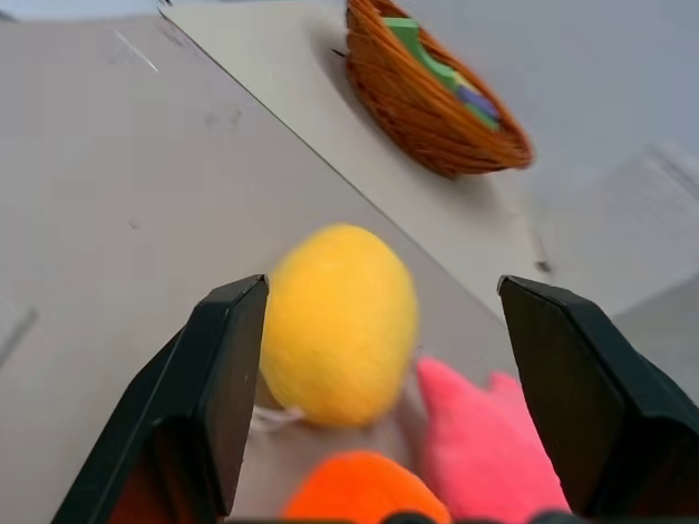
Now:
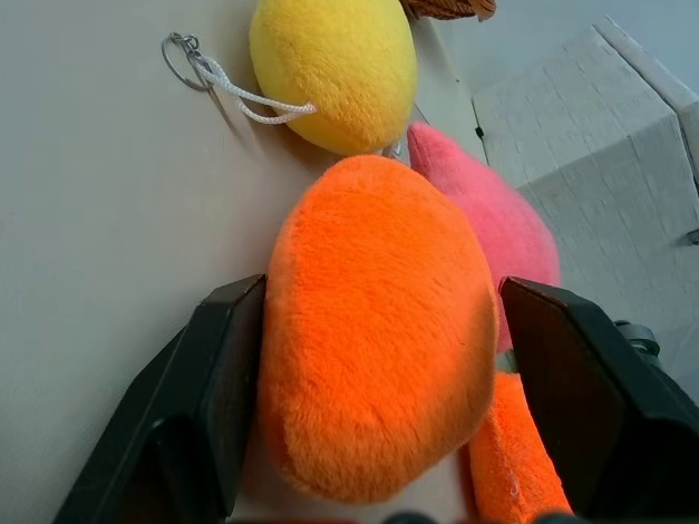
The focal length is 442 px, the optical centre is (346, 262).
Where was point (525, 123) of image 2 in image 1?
[591, 253]
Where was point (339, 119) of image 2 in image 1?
[329, 415]
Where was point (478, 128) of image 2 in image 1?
[542, 262]
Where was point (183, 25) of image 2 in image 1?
hidden
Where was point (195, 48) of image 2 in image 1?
hidden
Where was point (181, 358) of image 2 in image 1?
on the gripper
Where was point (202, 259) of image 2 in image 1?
out of view
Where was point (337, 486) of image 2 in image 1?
out of view
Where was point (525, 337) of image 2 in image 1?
on the gripper
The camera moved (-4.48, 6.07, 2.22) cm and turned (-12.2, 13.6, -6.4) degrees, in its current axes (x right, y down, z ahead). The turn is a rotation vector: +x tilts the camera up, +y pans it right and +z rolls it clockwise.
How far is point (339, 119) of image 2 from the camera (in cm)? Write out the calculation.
Same point in image 1: (329, 415)
Lens distortion: small
Corrected for the turn = (329, 415) rotated by (12.2, -13.6, 6.4) degrees = (212, 311)
Shift in y = 311 - 119 = 192 px
Pixels from centre = 311 - 262 = 49 px
Depth = (focal length × move down - pixels from centre × move ahead) / shift = (442 × 6.07 - 49 × 2.22) / 192 = (2682.94 - 108.78) / 192 = 2574.16 / 192 = 13.4 cm
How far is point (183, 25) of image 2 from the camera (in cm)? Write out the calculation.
Same point in image 1: hidden, so can't triangulate
Estimated depth ≈ 12.9 cm
